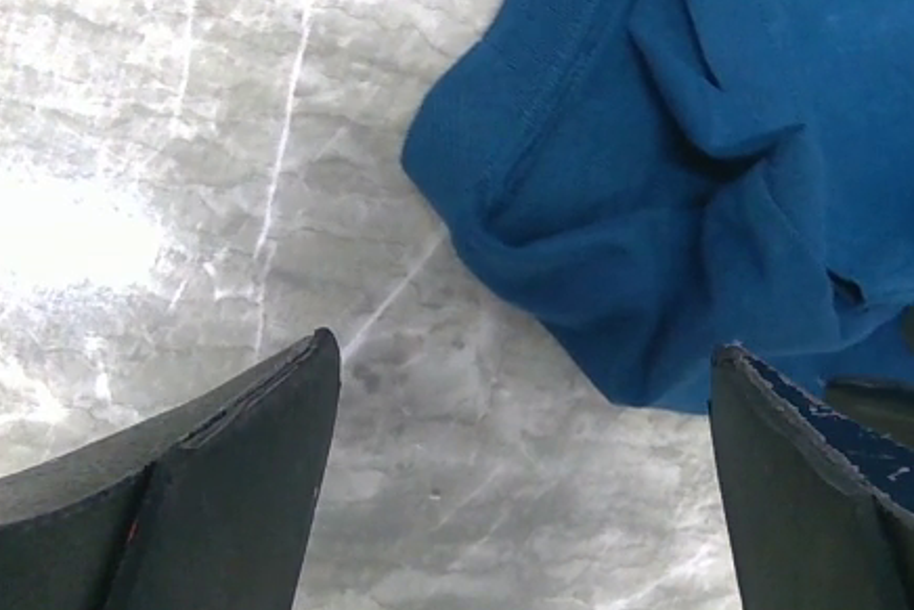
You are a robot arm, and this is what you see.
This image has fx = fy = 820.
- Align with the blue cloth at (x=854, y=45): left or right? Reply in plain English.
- Right, no doubt.
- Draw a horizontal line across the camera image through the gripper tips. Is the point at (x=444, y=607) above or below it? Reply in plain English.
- The point at (x=444, y=607) appears below the gripper tips in the camera image.
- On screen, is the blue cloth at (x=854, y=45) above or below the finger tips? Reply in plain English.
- The blue cloth at (x=854, y=45) appears above the finger tips in the 2D image.
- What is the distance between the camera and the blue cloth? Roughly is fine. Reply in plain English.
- 21 cm.
